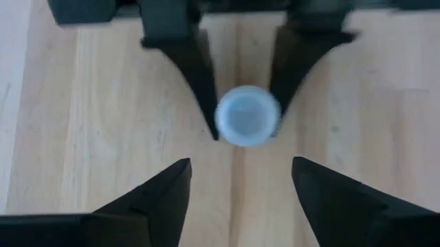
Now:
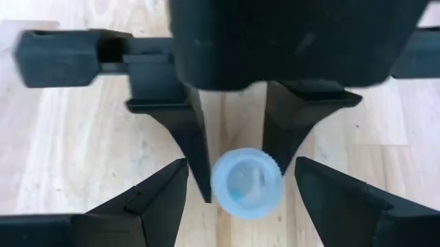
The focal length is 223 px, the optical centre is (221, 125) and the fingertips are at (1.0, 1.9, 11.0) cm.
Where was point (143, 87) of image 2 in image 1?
[154, 27]
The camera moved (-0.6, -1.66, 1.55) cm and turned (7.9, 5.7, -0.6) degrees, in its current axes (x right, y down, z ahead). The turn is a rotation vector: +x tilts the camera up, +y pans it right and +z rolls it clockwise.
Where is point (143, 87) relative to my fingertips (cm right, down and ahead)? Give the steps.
Same point in image 1: (154, 27)
Lens distortion: small
Without the rotation = (154, 27) rotated by (-7.9, -5.7, 0.6) degrees = (134, 58)
Shift in y = 58 - 87 = -29 px
Pixels from centre = 58 - 125 = -67 px
Depth = (focal length * move down - pixels from centre * move ahead) / shift = (223 * (-1.66) - (-67) * 1.55) / (-29) = (-370.18 - (-103.85)) / (-29) = -266.33 / (-29) = 9.2 cm
Right of the camera = (x - centre x) * depth / focal length = (143 - 221) * 9.2 / 223 = -3.2 cm
Down from the camera = (y - centre y) * depth / focal length = (87 - 125) * 9.2 / 223 = -1.6 cm
From the fingertips = (right, down, depth) - fingertips = (-3.2, -1.6, 9.2) - (1.0, 1.9, 11.0) = (-4.2, -3.5, -1.8) cm
If I closed now, would that point be between the fingertips? no
